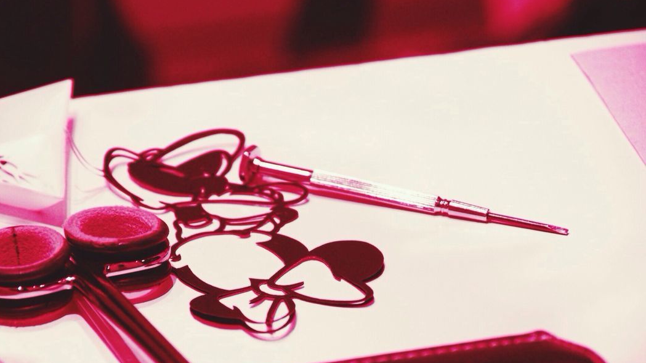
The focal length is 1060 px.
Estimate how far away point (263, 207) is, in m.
0.357
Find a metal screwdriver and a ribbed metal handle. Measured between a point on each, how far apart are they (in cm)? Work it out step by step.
Metal screwdriver: pixel (379, 192), depth ≈ 35.3 cm
Ribbed metal handle: pixel (377, 191), depth ≈ 35.4 cm
Offset in the image plane ≈ 0.1 cm
Depth offset = 35.4 - 35.3 = 0.1 cm
Total distance = sqrt(offset in the image plane^2 + depth offset^2) = sqrt(0.1^2 + 0.1^2) = 0.1 cm
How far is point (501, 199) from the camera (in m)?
0.354
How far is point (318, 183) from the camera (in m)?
0.360
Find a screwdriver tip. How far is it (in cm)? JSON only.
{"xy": [526, 224], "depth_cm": 33.9}
